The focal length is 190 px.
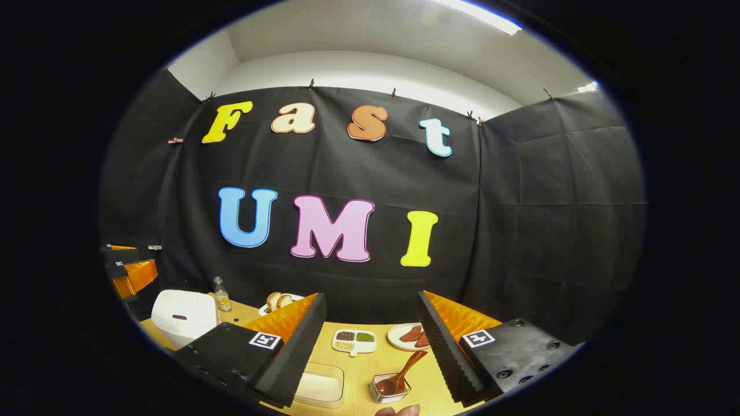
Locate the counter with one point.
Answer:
(358, 369)

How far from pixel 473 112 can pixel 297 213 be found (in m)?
1.421

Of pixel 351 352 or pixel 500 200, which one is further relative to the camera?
pixel 500 200

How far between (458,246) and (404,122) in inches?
32.66

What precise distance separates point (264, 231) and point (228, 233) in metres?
0.205

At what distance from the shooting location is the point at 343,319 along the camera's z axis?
774 mm

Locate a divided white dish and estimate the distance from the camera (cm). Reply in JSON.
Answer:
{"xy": [354, 340], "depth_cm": 53.0}

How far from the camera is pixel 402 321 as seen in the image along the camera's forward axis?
830 mm

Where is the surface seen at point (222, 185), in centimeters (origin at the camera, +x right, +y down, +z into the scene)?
(-74.0, -15.4, 70.4)

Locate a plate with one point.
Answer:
(265,311)

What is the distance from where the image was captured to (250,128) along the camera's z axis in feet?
2.477

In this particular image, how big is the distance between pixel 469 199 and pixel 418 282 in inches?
23.11

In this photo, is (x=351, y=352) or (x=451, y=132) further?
(x=451, y=132)

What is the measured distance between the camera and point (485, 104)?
1.074m

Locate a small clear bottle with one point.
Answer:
(219, 294)

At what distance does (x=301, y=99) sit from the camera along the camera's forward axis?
2.767 ft

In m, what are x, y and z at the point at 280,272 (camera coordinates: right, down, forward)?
(-0.427, 0.325, 0.767)

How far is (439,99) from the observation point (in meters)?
1.008

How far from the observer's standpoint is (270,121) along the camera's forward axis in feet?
2.588

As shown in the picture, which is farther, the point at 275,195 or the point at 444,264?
the point at 444,264

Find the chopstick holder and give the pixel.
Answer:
(391,388)

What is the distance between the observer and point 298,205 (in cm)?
78.5
